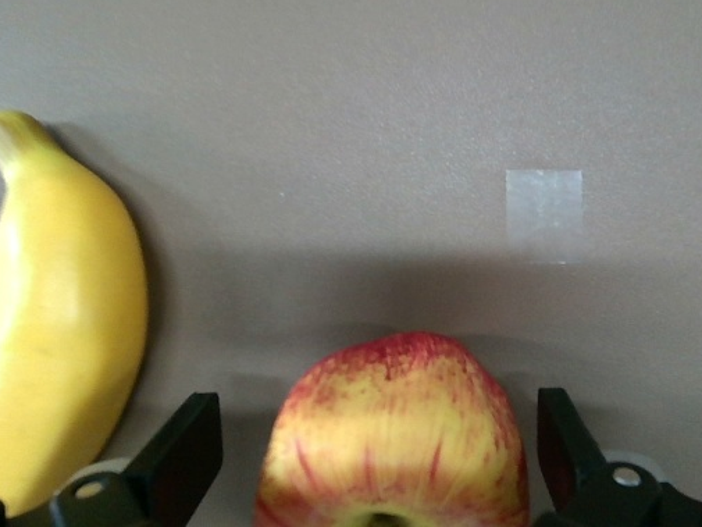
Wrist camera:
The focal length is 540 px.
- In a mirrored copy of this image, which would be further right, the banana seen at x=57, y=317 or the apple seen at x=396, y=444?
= the banana
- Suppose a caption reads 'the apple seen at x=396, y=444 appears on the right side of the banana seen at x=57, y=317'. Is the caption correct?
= yes
